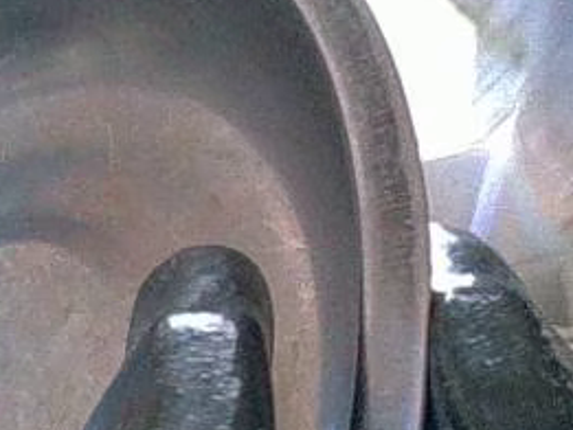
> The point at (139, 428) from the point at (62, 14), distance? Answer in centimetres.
In the real scene, the point at (139, 428) and the point at (62, 14) are separated by 12.4 centimetres, point to point.
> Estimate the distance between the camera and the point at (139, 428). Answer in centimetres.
The point at (139, 428) has a depth from the camera of 6.3 centimetres.
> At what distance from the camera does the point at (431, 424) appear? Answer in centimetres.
The camera sees the point at (431, 424) at a depth of 6.8 centimetres.
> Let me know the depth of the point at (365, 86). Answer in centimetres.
The point at (365, 86) lies at roughly 9.5 centimetres from the camera.
